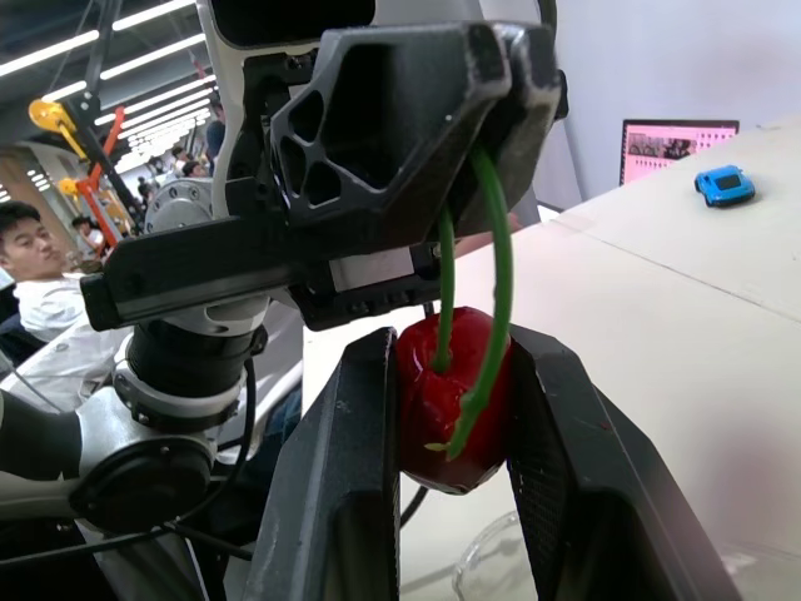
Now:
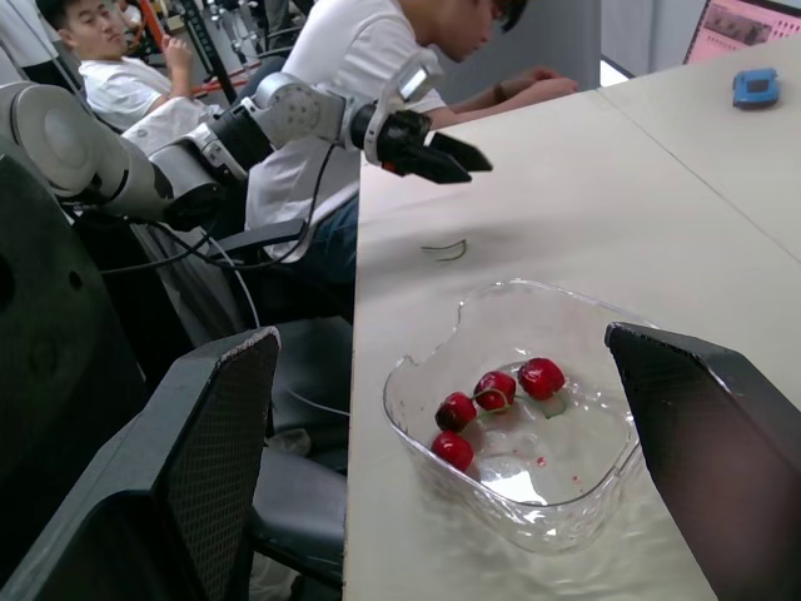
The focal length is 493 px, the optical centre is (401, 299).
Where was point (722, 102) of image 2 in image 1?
[692, 205]
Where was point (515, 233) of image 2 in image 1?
hidden
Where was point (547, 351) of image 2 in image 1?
out of view
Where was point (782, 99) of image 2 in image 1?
[759, 192]
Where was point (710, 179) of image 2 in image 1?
[732, 288]
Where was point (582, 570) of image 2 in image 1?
out of view
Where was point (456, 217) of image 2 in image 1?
hidden
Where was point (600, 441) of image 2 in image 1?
out of view
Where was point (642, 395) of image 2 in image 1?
on the gripper
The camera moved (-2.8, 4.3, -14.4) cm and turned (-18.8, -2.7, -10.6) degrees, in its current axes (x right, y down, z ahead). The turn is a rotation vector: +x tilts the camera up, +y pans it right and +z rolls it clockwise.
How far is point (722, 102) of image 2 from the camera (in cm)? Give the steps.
Same point in image 1: (692, 205)
Lens distortion: small
Corrected for the turn = (692, 205) rotated by (18.8, 2.7, 10.6) degrees = (789, 84)
Shift in x = 789 - 722 = 67 px
Pixels from centre = 789 - 401 = 388 px
Depth = (focal length × move right - pixels from centre × move ahead) / shift = (493 × (-2.8) - 388 × (-14.4)) / 67 = (-1380.4 - (-5587.2)) / 67 = 4206.8 / 67 = 62.8 cm
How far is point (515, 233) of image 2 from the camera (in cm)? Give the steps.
Same point in image 1: hidden, so can't triangulate
Depth ≈ 52.5 cm
